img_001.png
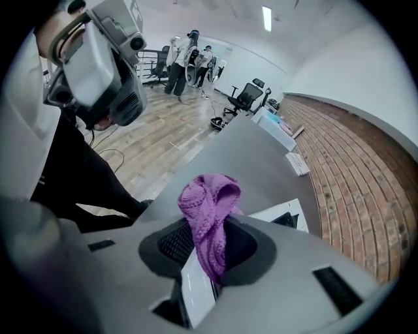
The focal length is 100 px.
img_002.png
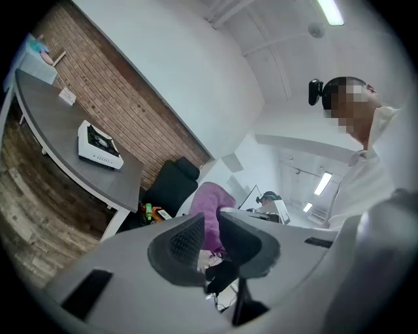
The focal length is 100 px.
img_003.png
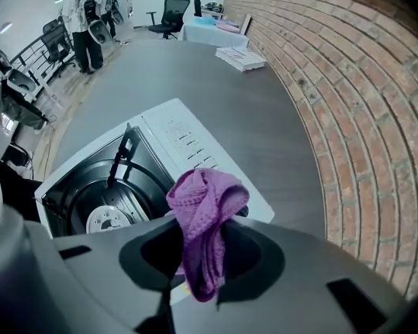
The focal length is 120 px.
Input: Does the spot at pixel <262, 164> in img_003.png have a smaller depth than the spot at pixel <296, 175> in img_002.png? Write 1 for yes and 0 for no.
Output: 1
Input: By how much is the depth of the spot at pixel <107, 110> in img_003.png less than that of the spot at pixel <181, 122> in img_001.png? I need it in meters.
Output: 1.42
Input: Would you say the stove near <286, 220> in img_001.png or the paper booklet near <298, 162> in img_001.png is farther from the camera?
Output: paper booklet
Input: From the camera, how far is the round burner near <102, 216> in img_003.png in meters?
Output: 0.11
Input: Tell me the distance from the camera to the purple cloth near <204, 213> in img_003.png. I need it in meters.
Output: 0.08
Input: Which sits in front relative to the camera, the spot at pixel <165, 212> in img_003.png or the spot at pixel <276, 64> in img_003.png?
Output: spot at pixel <165, 212> in img_003.png
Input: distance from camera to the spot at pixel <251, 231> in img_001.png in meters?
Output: 0.06
